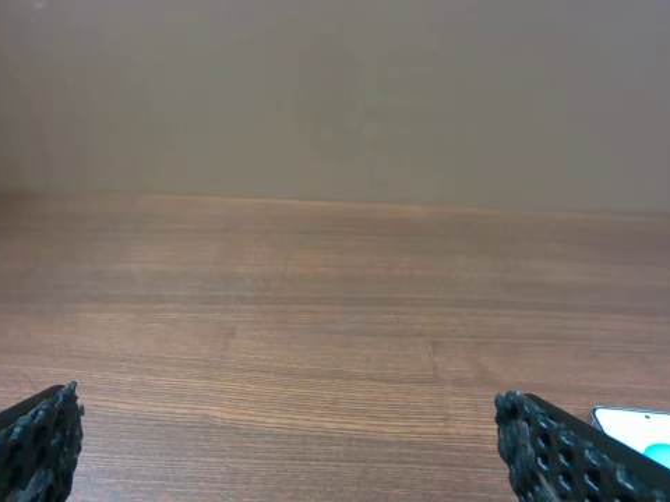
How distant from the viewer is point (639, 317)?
1.409 feet

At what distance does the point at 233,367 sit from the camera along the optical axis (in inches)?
13.53

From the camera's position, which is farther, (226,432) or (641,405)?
(641,405)

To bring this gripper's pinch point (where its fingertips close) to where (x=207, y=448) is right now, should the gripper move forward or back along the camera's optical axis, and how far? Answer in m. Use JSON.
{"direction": "forward", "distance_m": 0.186}

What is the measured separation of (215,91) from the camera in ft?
1.862

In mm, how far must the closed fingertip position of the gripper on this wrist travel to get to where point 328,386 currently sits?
247

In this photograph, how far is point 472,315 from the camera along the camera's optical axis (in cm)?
41.8

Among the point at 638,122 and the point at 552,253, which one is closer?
the point at 552,253

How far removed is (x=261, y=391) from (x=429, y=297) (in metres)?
0.192

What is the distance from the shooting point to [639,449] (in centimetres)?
29.4

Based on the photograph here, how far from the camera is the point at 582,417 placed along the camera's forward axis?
0.322 metres

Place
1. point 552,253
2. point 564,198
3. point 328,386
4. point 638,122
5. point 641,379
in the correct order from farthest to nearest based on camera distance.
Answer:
point 564,198, point 638,122, point 552,253, point 641,379, point 328,386

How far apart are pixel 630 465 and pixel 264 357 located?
0.307 m

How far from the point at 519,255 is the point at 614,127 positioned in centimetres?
21.8

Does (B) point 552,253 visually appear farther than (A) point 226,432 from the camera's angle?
Yes

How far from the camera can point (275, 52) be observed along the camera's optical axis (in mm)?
544

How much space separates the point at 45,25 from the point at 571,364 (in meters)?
0.679

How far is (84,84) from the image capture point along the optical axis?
566mm

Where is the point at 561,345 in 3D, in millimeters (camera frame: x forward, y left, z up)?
(390, -188, -79)

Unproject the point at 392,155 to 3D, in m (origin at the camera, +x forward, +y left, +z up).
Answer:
(0.604, -0.075, 0.126)

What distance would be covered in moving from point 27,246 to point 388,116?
462 millimetres

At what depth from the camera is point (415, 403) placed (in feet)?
1.065

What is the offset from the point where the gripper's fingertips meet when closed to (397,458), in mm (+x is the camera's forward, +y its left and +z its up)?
(190, -47, -96)

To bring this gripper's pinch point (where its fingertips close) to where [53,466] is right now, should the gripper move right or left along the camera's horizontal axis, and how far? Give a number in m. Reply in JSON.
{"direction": "left", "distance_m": 0.045}

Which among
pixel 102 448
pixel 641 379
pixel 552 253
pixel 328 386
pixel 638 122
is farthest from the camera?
pixel 638 122

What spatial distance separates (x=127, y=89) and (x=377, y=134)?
0.330 metres

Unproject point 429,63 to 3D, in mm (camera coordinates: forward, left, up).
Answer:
(547, -111, 223)
